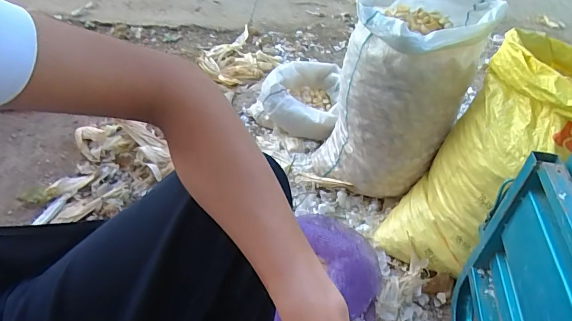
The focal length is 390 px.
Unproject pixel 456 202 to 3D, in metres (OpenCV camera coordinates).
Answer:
(0.361, 0.089, 0.782)

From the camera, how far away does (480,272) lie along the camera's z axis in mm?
681

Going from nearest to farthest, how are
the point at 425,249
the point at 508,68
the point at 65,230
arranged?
the point at 65,230 → the point at 508,68 → the point at 425,249

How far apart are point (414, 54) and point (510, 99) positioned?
200 mm

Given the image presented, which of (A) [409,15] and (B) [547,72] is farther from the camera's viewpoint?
(A) [409,15]

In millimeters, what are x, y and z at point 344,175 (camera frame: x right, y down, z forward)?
(162, 39, 1025)

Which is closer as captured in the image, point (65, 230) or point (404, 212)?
point (65, 230)

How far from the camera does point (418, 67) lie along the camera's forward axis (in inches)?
29.09

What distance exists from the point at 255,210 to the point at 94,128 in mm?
1069

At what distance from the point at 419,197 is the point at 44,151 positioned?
1087mm

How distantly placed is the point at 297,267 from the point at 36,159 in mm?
1181

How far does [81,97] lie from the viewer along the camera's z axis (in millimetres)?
310

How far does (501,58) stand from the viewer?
663 millimetres

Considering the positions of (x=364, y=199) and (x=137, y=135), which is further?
(x=137, y=135)

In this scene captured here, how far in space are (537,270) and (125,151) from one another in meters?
1.070

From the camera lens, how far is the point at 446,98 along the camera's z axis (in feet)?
2.592

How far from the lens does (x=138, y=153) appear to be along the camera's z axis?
1.136m

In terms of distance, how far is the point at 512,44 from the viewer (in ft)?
2.085

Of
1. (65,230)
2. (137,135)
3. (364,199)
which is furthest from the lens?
(137,135)

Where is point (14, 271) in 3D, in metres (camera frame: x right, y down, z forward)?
(-0.305, 0.125, 0.496)

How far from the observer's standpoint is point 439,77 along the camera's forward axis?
756mm

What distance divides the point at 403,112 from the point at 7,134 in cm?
117.8

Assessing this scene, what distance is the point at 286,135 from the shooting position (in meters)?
1.200
